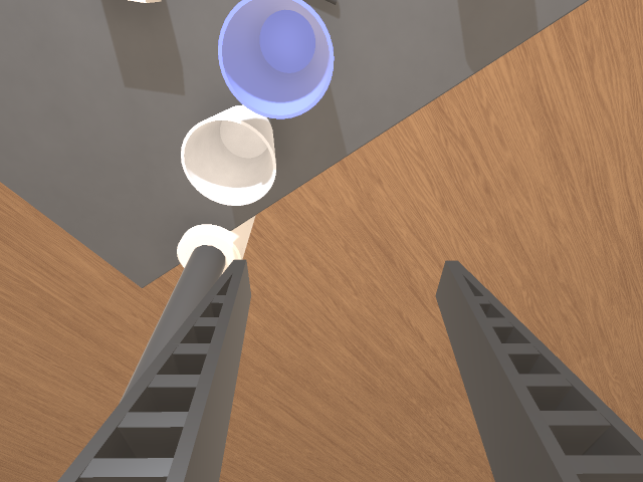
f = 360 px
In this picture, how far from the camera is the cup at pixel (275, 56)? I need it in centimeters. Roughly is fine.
38 cm
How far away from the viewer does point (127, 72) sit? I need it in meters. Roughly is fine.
0.39 m
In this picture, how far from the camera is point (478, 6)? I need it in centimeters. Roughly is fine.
35 cm
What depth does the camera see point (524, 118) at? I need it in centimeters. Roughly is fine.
129 cm
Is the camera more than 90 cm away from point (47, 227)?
yep
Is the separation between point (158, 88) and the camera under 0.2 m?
nope
